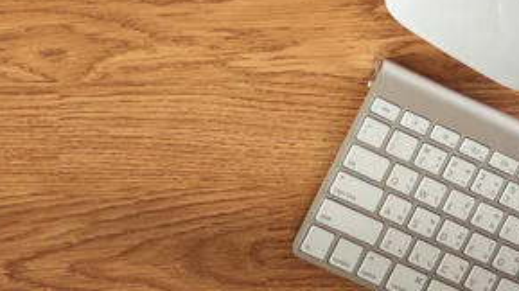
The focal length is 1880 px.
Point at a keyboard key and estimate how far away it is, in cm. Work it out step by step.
Location: (349, 221)
Endpoints: (318, 209), (381, 232)
Span in the image = sqrt((381 - 318)^2 + (232 - 209)^2) = 67 px
Real span: about 4.1 cm
Depth = focal length * real span / span in the image = 1880 * 4.1 / 67 = 115.0 cm
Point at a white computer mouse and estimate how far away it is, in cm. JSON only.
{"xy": [475, 15], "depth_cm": 112.6}
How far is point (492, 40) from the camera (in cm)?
112.7
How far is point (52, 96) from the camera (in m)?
1.15
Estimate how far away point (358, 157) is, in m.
1.14
